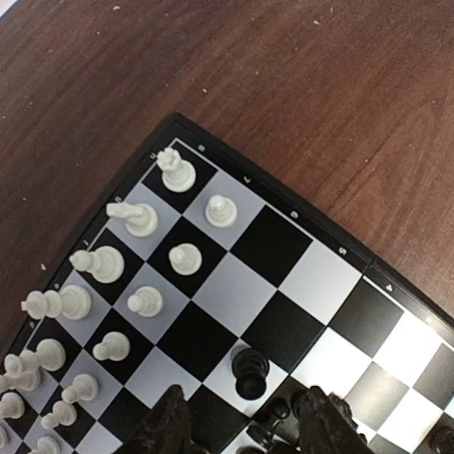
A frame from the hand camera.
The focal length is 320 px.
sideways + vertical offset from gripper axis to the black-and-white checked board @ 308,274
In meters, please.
Right by 0.033 metres / up by 0.003 metres.

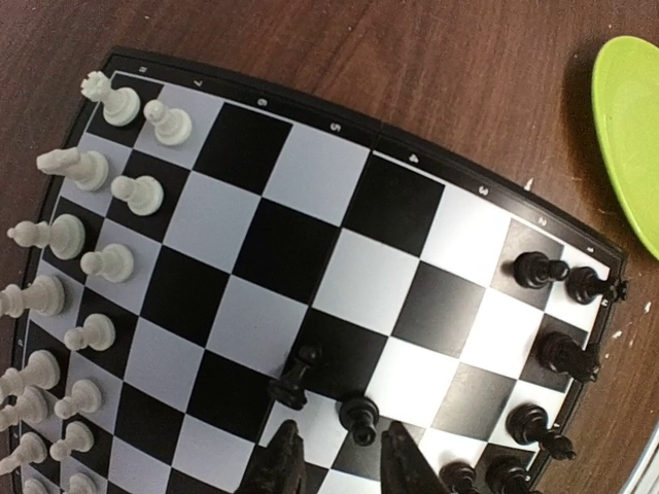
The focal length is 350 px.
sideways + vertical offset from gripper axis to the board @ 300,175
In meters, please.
Left by 0.016 metres / up by 0.062 metres.

